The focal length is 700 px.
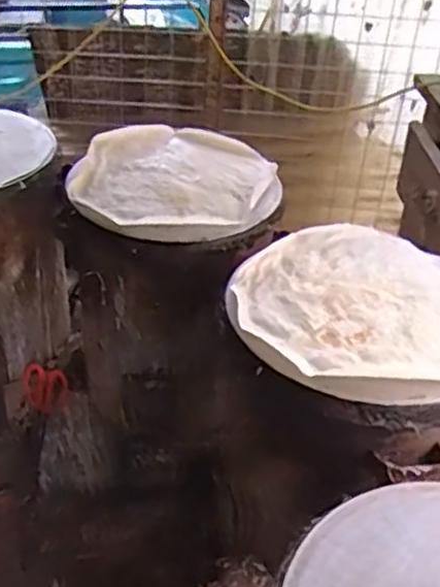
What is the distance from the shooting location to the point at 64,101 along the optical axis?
195.5 centimetres

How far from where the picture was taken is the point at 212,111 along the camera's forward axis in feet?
6.19

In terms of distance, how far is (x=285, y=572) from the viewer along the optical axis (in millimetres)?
651

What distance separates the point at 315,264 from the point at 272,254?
66 millimetres

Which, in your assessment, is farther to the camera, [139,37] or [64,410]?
[139,37]

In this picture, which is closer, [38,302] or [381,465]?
[381,465]

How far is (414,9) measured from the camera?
1.81 meters

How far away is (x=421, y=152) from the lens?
1375mm

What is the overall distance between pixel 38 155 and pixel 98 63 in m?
0.72

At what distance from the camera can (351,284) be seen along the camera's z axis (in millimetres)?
1011

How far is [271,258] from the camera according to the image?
3.453ft

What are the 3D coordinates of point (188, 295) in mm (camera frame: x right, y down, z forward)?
(-55, 4, 1191)

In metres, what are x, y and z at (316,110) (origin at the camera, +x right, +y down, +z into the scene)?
(0.263, -0.500, 1.950)

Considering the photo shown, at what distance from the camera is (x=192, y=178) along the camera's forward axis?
4.009 ft

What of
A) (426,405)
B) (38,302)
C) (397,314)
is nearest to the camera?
(426,405)

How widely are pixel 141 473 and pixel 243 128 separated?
0.97 meters

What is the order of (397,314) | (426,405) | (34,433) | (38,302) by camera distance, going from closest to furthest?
1. (426,405)
2. (397,314)
3. (38,302)
4. (34,433)

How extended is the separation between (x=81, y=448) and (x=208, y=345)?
506mm

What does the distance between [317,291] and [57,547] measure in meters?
0.94

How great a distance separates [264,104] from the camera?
1.96m

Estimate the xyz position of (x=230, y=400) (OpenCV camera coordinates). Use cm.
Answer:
(1.8, 20.3, 132.6)

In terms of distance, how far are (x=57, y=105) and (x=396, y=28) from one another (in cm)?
93.2

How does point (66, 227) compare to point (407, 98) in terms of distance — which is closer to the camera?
point (66, 227)
